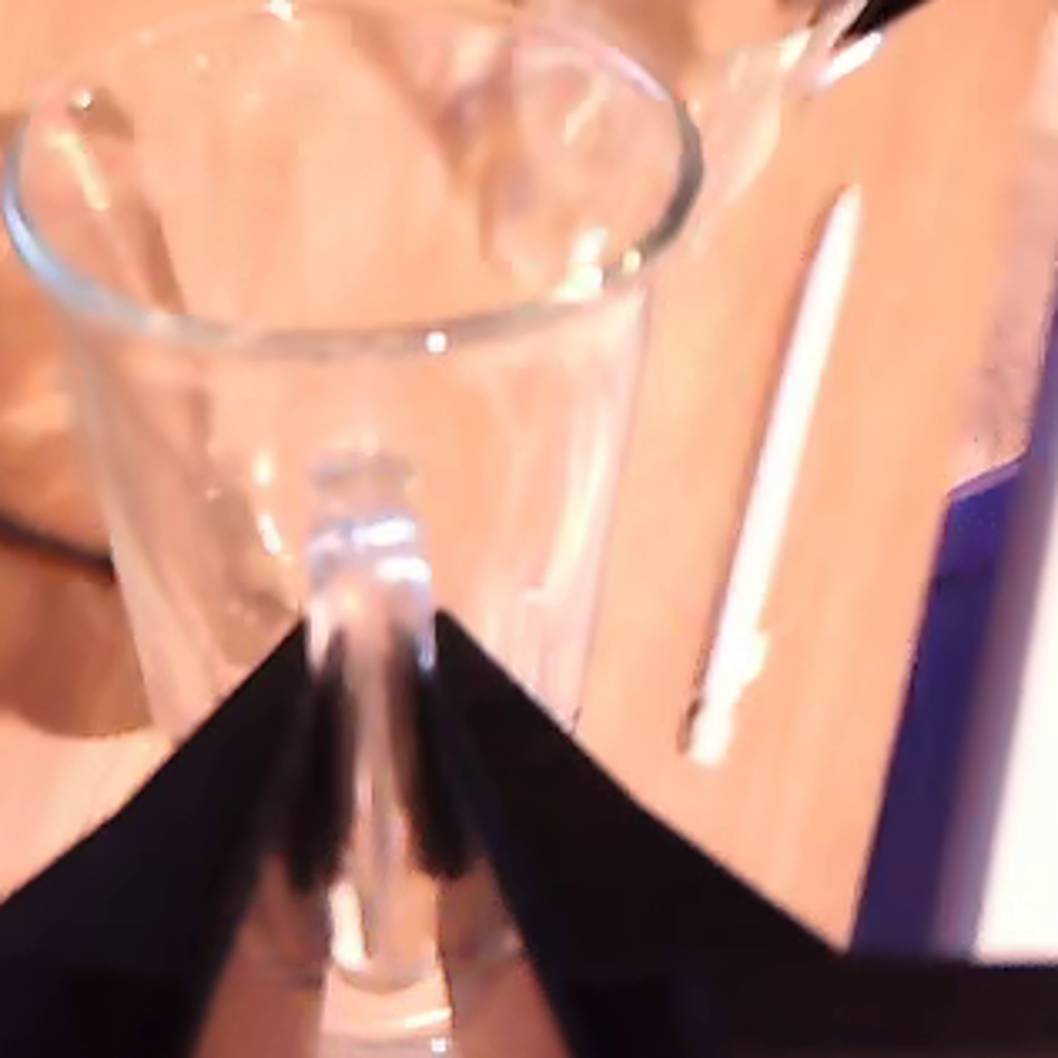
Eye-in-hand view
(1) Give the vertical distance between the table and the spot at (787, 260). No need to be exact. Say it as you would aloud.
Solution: Zero inches
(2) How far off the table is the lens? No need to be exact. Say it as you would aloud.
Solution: Fourteen inches
